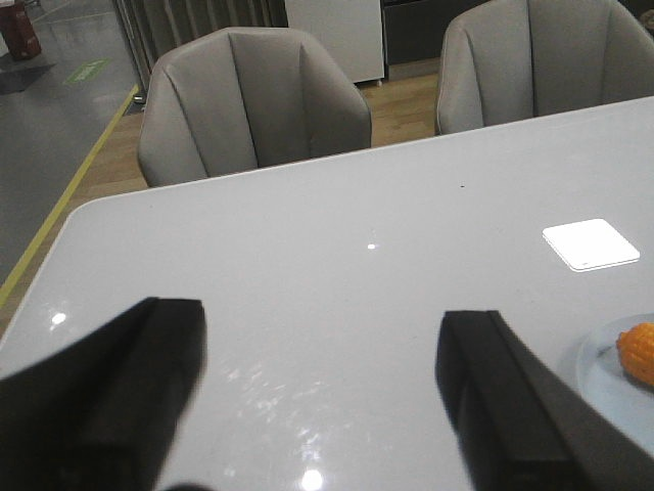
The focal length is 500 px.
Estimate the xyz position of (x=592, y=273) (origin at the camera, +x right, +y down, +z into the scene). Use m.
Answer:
(0.291, 0.056, 0.557)

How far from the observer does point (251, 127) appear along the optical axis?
113.4cm

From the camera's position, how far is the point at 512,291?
552 mm

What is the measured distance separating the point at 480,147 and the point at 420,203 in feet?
0.621

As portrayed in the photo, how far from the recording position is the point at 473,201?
2.321 feet

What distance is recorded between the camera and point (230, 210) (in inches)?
30.66

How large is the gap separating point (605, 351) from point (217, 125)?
0.865m

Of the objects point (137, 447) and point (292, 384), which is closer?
point (137, 447)

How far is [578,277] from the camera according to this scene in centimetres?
55.6

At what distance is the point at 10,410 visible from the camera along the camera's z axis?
7.0 cm

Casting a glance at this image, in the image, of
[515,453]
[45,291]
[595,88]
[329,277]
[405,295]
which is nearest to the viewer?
[515,453]

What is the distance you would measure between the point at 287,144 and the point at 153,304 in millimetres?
1045

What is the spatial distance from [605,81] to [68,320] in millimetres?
1039

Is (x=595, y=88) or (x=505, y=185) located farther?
(x=595, y=88)

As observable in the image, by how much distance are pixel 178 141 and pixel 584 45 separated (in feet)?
2.768

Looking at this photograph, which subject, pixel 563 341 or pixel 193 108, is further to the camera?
pixel 193 108

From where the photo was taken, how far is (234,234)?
721 mm

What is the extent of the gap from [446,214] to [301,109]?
1.707 ft

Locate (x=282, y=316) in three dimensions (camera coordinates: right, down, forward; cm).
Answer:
(-5.2, 10.6, 56.9)

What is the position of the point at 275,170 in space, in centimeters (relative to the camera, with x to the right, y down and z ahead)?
(-9.1, -9.1, 87.1)

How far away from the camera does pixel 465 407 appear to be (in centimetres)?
9.1

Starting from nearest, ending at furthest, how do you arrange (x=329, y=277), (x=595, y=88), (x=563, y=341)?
(x=563, y=341) < (x=329, y=277) < (x=595, y=88)

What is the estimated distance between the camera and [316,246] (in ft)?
2.199
